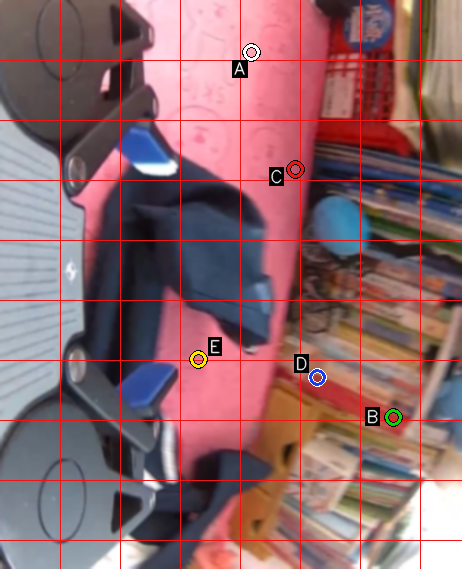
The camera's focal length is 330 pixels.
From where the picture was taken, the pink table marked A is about 10.7 in away.
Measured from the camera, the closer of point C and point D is point C.
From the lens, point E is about 14.6 in away.
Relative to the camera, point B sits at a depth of 15.3 in.
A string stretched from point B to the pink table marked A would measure 18.8 in.
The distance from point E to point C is 9.9 in.
